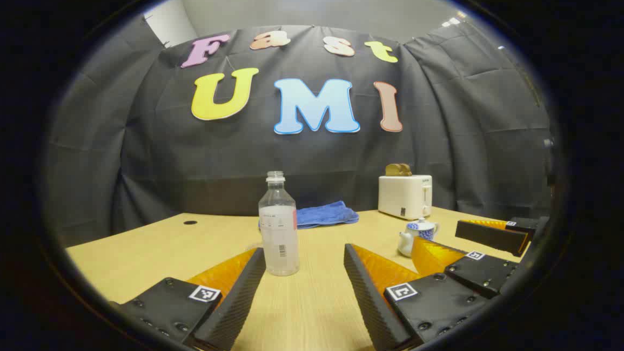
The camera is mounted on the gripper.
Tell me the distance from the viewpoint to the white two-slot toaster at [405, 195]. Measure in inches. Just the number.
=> 20.9
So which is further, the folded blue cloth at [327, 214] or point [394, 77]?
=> point [394, 77]
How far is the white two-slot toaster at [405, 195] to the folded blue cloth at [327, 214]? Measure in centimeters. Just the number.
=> 29.5
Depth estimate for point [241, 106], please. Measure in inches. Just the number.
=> 27.0
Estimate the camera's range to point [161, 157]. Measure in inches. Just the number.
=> 24.7
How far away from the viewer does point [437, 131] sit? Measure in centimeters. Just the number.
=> 78.9
